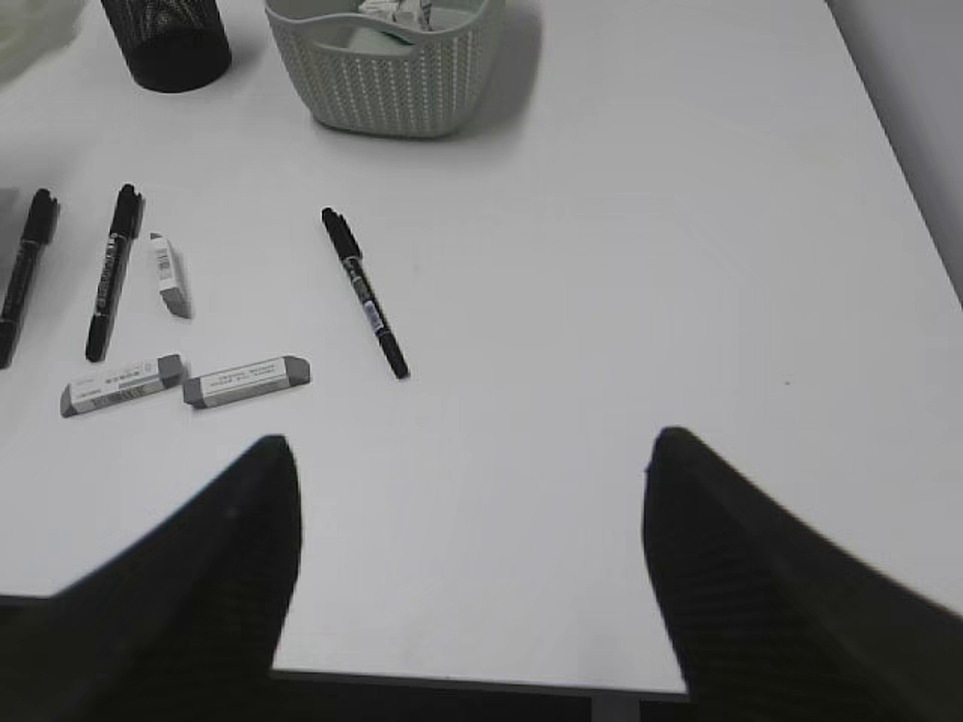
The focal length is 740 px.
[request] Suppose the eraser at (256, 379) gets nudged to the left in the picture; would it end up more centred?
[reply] no
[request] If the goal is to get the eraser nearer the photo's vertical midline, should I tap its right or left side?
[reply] left
